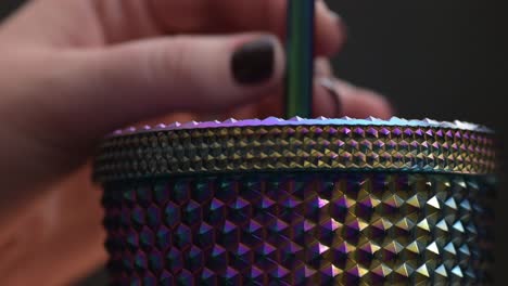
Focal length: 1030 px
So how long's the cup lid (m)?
0.102
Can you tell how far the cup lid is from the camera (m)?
0.264
